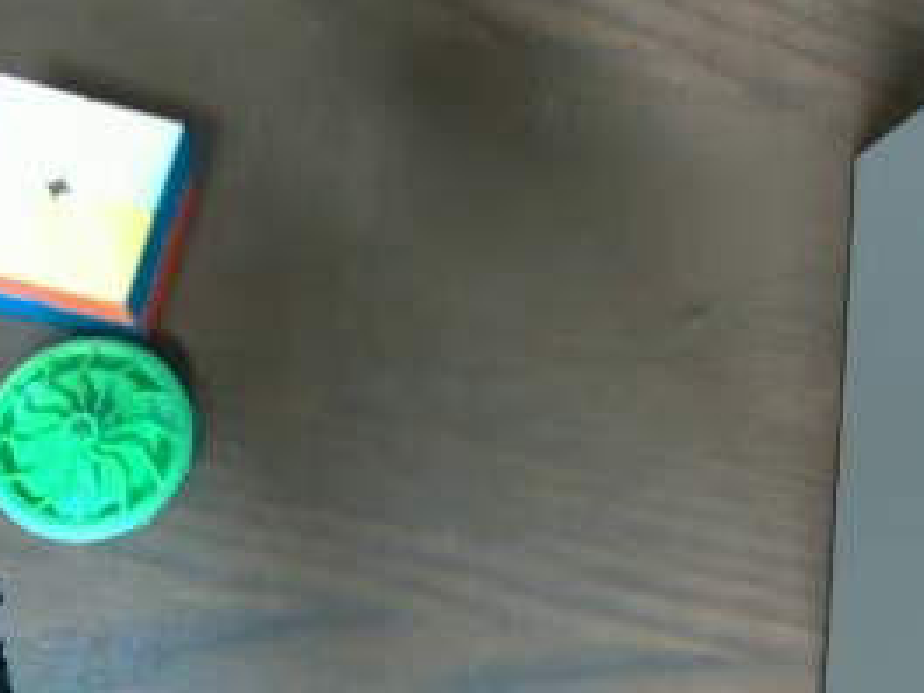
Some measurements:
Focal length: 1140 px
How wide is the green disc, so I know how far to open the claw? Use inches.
About 2 inches.
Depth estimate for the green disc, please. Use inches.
Around 11 inches.
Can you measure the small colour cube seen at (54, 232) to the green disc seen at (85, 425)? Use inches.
About 2 inches, straight-line.
